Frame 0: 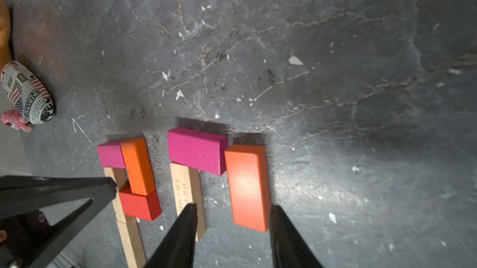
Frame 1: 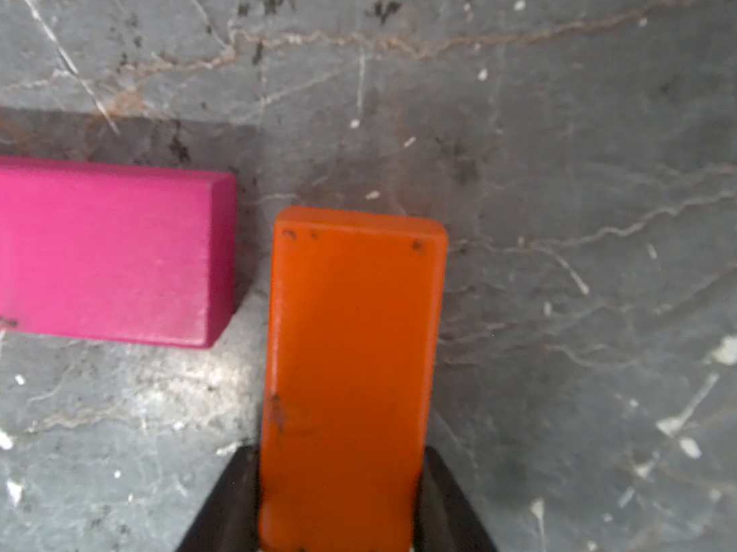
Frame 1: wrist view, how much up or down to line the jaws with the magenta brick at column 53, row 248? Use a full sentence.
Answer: According to the wrist camera, the magenta brick at column 53, row 248 sits relative to the claw's center line at 4.7 cm up.
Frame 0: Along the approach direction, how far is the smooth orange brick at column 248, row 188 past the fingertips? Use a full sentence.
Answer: Looking down the gripper's axis, the fingertips are behind the smooth orange brick at column 248, row 188 by 4.3 cm.
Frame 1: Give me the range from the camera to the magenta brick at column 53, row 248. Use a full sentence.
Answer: Relative to the camera, the magenta brick at column 53, row 248 sits at a depth of 7.9 cm.
